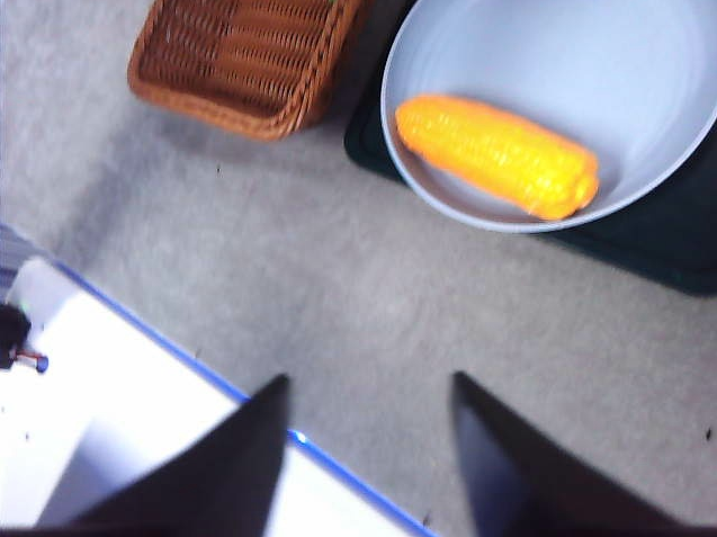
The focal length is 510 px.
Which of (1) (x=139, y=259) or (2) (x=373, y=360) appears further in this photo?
(1) (x=139, y=259)

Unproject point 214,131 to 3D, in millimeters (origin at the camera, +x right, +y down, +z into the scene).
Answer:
(-128, -122, 454)

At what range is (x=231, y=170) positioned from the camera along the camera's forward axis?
0.436 meters

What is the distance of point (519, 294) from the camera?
1.014 ft

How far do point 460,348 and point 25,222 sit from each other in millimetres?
500

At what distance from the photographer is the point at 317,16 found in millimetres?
414

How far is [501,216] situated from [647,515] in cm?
25.3

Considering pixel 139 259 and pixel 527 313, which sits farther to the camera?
pixel 139 259

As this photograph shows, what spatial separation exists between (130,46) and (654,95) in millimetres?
493

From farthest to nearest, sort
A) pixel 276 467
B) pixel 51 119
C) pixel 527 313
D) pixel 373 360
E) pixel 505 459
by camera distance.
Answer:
1. pixel 51 119
2. pixel 373 360
3. pixel 527 313
4. pixel 276 467
5. pixel 505 459

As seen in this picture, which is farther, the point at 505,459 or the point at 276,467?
the point at 276,467

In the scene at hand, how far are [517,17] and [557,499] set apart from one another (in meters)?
0.342

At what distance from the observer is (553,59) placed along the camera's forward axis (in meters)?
0.321

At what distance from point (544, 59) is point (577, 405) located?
21.5 centimetres

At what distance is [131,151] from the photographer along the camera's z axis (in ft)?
1.646

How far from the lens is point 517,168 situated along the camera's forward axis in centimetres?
27.6

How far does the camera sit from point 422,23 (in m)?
0.351

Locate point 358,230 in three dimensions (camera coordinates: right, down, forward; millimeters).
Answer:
(0, -28, 369)

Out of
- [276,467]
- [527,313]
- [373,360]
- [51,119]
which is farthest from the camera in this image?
[51,119]

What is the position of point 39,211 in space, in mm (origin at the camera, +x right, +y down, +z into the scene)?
(-340, -62, 552)

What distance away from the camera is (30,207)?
561 millimetres

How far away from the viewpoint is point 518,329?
30.6cm

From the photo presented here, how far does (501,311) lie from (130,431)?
32.7 cm
